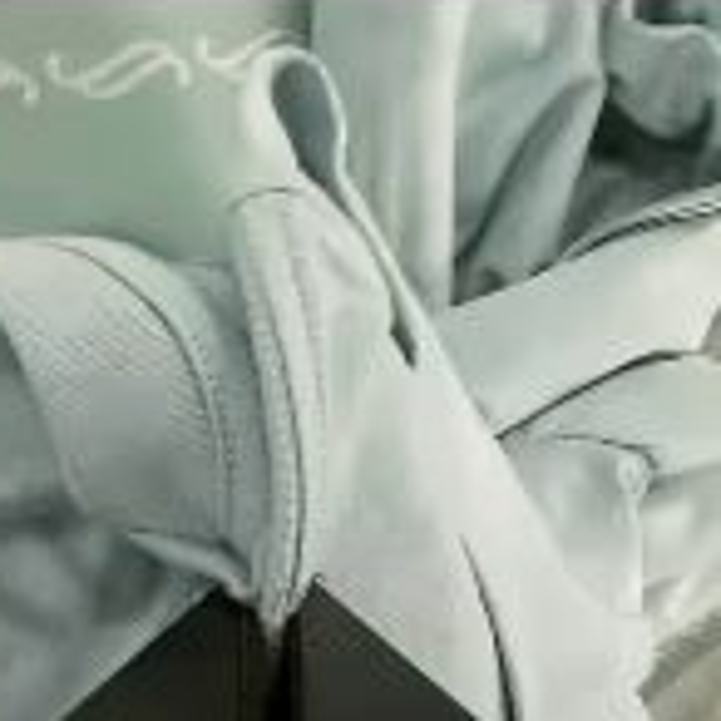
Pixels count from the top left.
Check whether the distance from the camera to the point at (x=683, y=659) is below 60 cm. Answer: yes
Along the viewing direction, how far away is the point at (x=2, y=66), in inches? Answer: 8.1 in from the camera.
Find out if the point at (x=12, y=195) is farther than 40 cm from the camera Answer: no
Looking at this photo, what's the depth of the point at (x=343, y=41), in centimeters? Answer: I'd say 25.9 cm.
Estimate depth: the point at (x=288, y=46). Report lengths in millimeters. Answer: That's 254 mm.
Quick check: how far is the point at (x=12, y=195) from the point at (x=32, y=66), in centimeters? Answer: ~2.3 cm
